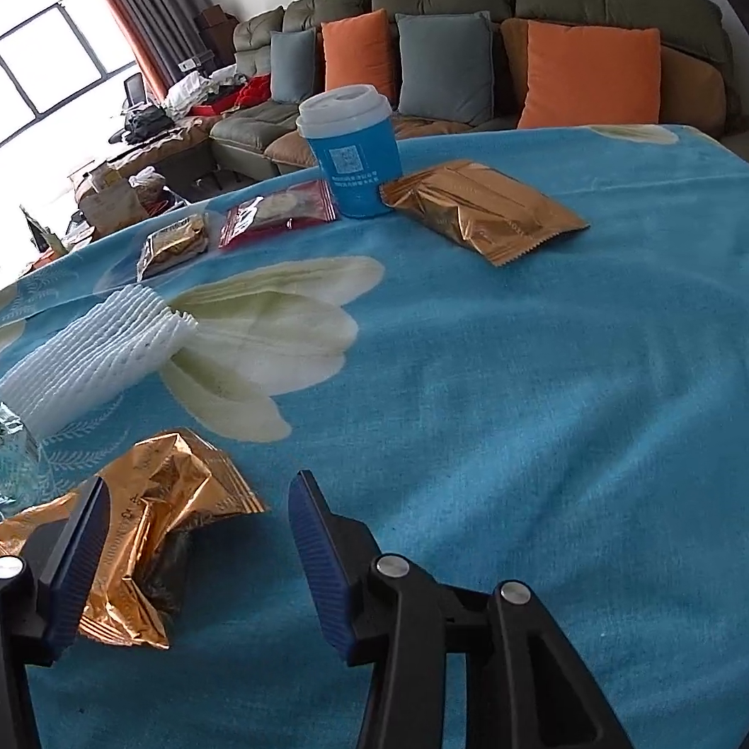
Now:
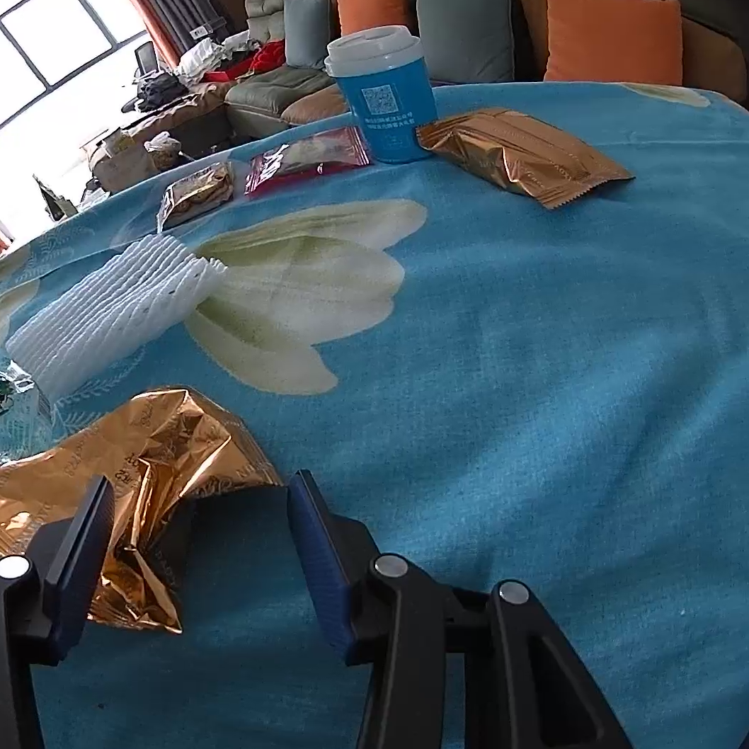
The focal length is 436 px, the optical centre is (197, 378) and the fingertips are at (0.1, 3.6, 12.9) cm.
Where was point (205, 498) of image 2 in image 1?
[191, 530]
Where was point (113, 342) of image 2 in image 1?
[94, 389]
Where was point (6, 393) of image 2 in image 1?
out of view
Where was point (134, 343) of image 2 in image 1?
[113, 390]
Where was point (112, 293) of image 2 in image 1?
[94, 342]
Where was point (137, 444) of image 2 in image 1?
[140, 486]
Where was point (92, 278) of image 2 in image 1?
[76, 326]
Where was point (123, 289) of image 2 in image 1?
[104, 338]
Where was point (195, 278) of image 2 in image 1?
[169, 332]
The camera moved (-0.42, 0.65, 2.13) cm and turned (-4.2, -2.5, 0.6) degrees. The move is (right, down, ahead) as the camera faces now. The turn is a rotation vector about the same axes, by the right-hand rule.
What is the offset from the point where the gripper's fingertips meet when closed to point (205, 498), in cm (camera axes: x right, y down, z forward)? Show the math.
In image 1: (191, 530)
Lens distortion: too large to triangulate
Depth by eye ≈ 13.8 cm
Right of the camera = (x − centre x) × depth / focal length = (205 − 197) × 13.8 / 436 = 0.3 cm
Down from the camera = (y − centre y) × depth / focal length = (498 − 378) × 13.8 / 436 = 3.8 cm
From the fingertips = (right, down, depth) − fingertips = (0.3, 3.8, 13.8) − (0.1, 3.6, 12.9) = (0.2, 0.2, 0.9) cm
If I closed now, would that point be between the fingertips? maybe
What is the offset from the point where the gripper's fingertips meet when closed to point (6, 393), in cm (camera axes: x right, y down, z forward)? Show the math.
In image 1: out of view, so can't triangulate
Depth by eye ≈ 17.8 cm
Right of the camera ≈ -8.4 cm
Down from the camera ≈ 0.7 cm
From the fingertips = (right, down, depth) − fingertips = (-8.4, 0.7, 17.8) − (0.1, 3.6, 12.9) = (-8.5, -2.9, 4.9) cm
If I closed now, would that point be between the fingertips? no
